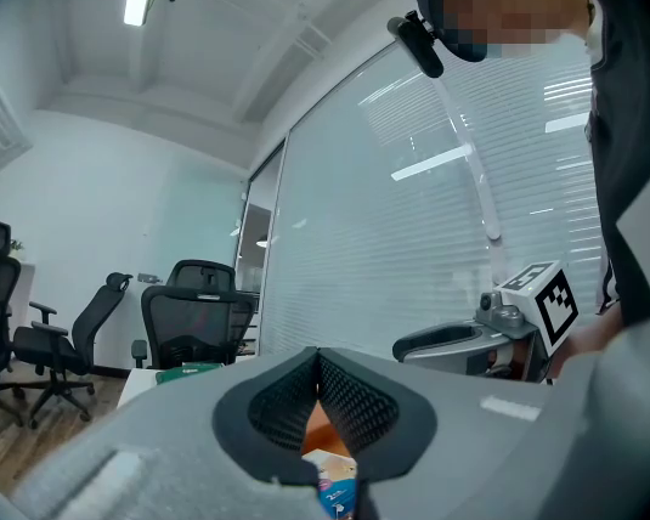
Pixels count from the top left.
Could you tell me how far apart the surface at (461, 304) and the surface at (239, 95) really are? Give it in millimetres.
3161

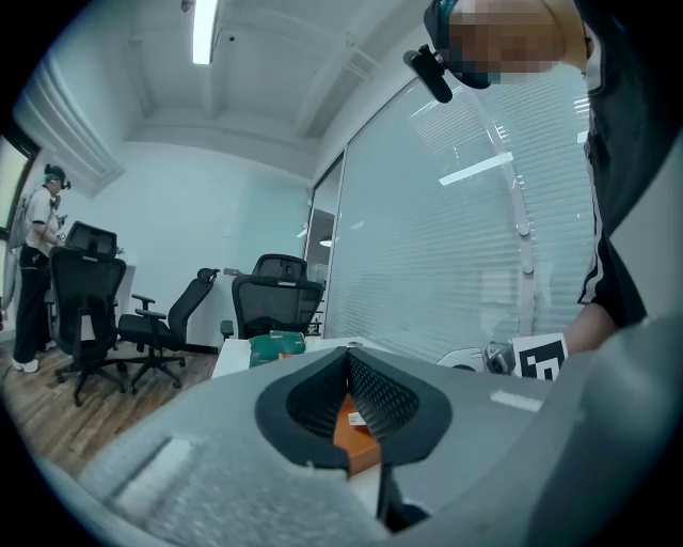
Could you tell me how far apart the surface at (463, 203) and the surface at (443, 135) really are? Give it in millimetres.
376

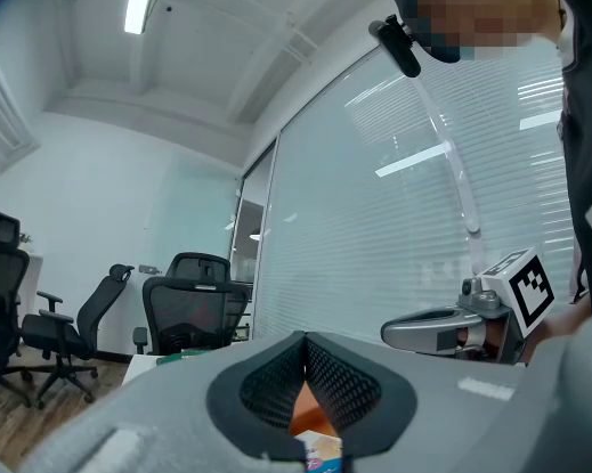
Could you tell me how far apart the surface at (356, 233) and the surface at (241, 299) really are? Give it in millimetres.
676

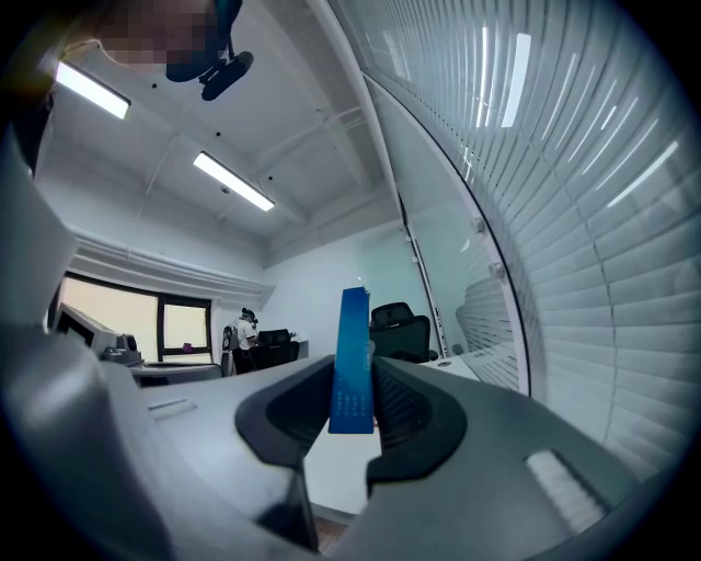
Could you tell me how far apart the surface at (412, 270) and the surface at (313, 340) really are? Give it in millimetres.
2010

